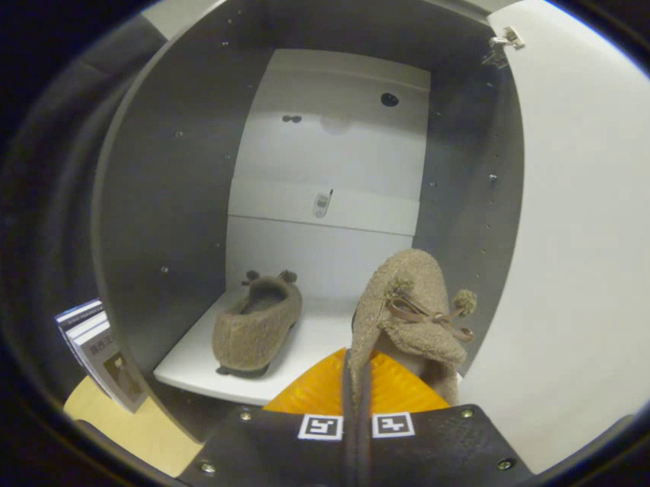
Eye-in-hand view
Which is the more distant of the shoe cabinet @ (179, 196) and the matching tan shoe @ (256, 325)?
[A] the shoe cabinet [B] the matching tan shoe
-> A
